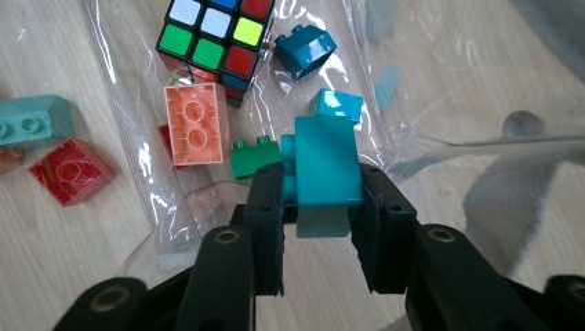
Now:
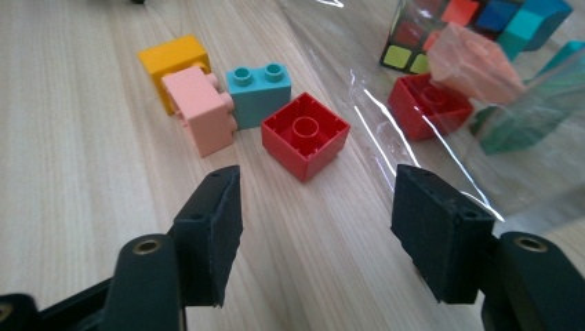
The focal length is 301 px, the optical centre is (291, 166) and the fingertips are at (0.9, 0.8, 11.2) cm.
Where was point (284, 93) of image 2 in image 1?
[49, 139]
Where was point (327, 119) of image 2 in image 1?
[88, 165]
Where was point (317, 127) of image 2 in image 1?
[79, 172]
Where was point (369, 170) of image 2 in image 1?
[139, 190]
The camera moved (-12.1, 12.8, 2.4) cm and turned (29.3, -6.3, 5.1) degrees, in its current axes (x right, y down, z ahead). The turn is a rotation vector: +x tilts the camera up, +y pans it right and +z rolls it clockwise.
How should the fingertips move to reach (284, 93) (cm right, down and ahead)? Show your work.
Same point in image 1: (49, 139)
Lens distortion: small
Corrected for the turn = (49, 139) rotated by (-29.3, 6.3, -5.1) degrees = (83, 319)
Parallax in y = 319 - 93 = 226 px
Pixels from centre = 319 - 166 = 153 px
Depth = (focal length × move down - pixels from centre × move ahead) / parallax = (301 × 12.8 - 153 × 2.4) / 226 = (3852.8 - 367.2) / 226 = 3485.6 / 226 = 15.4 cm
Right of the camera = (x - centre x) × depth / focal length = (284 - 291) × 15.4 / 301 = -0.4 cm
Down from the camera = (y - centre y) × depth / focal length = (93 - 166) × 15.4 / 301 = -3.7 cm
Offset = (right, down, depth) - fingertips = (-0.4, -3.7, 15.4) - (0.9, 0.8, 11.2) = (-1.3, -4.5, 4.2) cm
Is that point where the fingertips would close? no
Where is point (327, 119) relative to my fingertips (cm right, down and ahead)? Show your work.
Same point in image 1: (88, 165)
Lens distortion: small
Corrected for the turn = (88, 165) rotated by (-29.3, 6.3, -5.1) degrees = (115, 347)
Parallax in y = 347 - 119 = 228 px
Pixels from centre = 347 - 166 = 181 px
Depth = (focal length × move down - pixels from centre × move ahead) / parallax = (301 × 12.8 - 181 × 2.4) / 228 = (3852.8 - 434.4) / 228 = 3418.4 / 228 = 15.0 cm
Right of the camera = (x - centre x) × depth / focal length = (327 - 291) × 15.0 / 301 = 1.8 cm
Down from the camera = (y - centre y) × depth / focal length = (119 - 166) × 15.0 / 301 = -2.3 cm
Offset = (right, down, depth) - fingertips = (1.8, -2.3, 15.0) - (0.9, 0.8, 11.2) = (0.9, -3.1, 3.8) cm
Is that point where the fingertips would close? no
